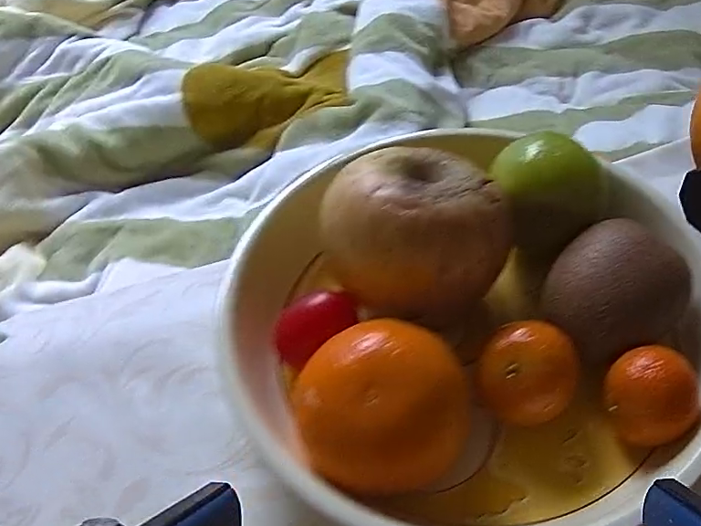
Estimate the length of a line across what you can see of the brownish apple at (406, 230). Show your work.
Physical size ~ 6.8 cm
Endpoints: (320, 212), (508, 252)
Apparent size = sqrt((508 - 320)**2 + (252 - 212)**2) = 192 px
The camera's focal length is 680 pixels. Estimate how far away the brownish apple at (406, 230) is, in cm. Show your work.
Depth = focal length * physical size / apparent size = 680 * 6.8 / 192 = 24.1 cm
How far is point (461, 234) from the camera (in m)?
0.23
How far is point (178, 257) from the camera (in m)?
0.52
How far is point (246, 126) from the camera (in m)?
0.60
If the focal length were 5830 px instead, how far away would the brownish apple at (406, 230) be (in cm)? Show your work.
Depth = focal length * physical size / apparent size = 5830 * 6.8 / 192 = 206.5 cm
